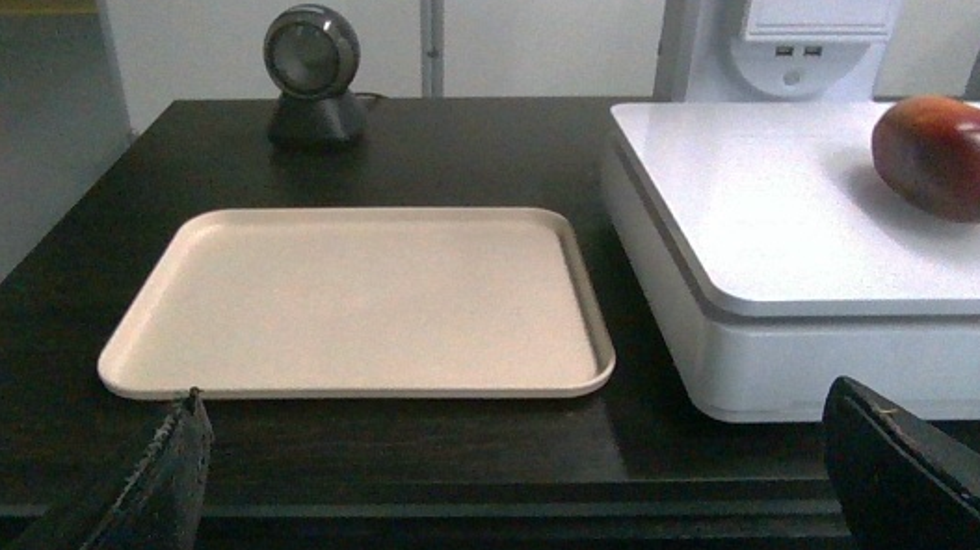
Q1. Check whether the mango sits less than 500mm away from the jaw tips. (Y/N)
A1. Y

